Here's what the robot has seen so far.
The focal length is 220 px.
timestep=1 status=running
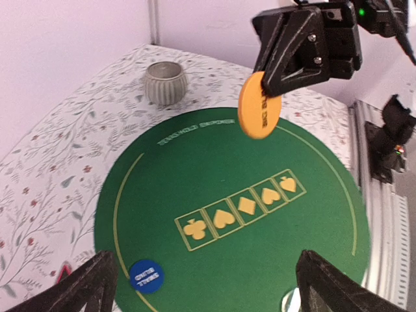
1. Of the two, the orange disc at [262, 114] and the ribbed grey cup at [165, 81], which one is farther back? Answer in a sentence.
As for the orange disc at [262, 114] and the ribbed grey cup at [165, 81], the farther away is the ribbed grey cup.
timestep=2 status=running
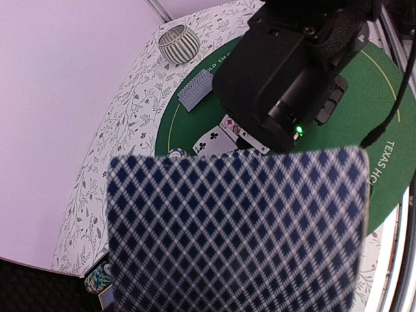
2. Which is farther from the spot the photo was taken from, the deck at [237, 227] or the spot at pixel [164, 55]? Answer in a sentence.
Ranking the deck at [237, 227] and the spot at pixel [164, 55] by depth, the farther comes out as the spot at pixel [164, 55].
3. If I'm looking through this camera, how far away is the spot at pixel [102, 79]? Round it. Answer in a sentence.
Measured from the camera, the spot at pixel [102, 79] is 0.62 metres away.
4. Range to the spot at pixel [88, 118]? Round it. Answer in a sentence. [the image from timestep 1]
The distance from the camera to the spot at pixel [88, 118] is 0.45 metres.
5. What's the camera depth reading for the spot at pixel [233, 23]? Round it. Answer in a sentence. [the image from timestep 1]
Looking through the camera, the spot at pixel [233, 23] is about 0.60 metres away.
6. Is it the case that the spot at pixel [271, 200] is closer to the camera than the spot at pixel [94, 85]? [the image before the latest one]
yes
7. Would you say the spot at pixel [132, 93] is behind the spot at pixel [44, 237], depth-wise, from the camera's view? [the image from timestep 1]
yes
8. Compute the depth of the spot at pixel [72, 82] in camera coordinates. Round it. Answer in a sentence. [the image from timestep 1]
The spot at pixel [72, 82] is at a depth of 0.50 metres.
